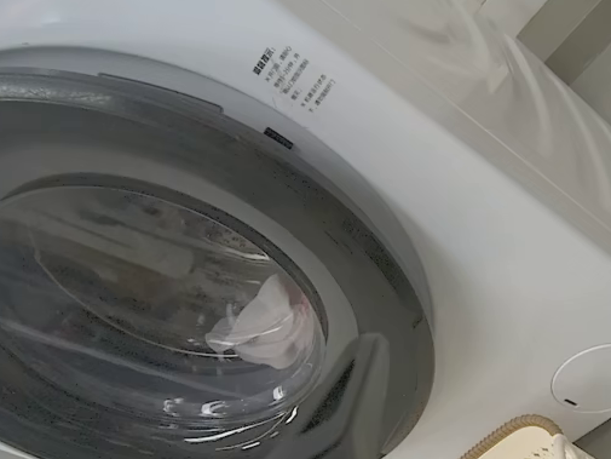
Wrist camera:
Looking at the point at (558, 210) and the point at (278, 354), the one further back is the point at (278, 354).
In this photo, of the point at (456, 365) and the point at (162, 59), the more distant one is the point at (456, 365).
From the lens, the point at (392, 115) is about 0.427 m away.
